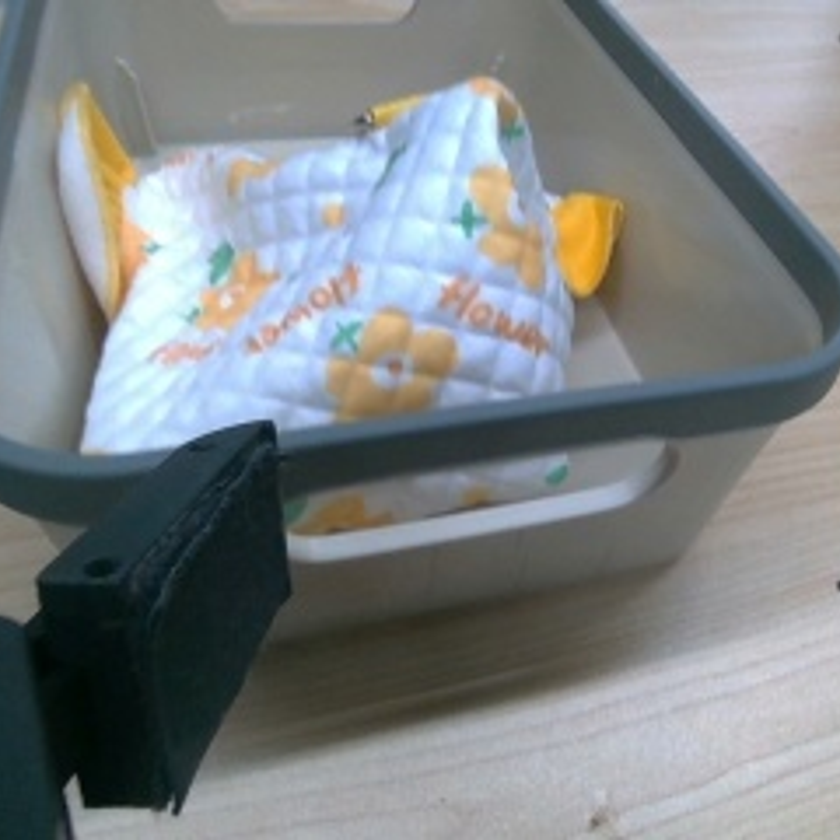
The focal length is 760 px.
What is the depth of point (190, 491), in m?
0.079
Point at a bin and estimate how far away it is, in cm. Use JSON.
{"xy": [719, 323], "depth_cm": 21.8}
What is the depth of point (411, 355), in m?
0.167
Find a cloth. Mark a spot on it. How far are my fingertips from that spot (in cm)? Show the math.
Where the fingertips would meet: at (559, 463), depth ≈ 11.2 cm
Cloth: at (334, 285), depth ≈ 16.9 cm
Forward = object depth - fingertip depth = 16.9 - 11.2 = 5.7 cm
Right of the fingertips ≈ -4.5 cm
Down from the fingertips ≈ -3.6 cm
Total distance = √(forward² + right² + down²) = √(5.7² + (-4.5)² + (-3.6)²) = 8.1 cm
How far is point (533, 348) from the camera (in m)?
0.177
